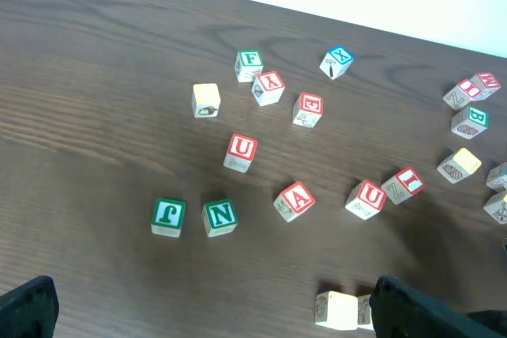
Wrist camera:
nearest to gripper (the yellow-topped cube located at x=205, y=99 | the green-faced cube located at x=167, y=219) ... green-faced cube
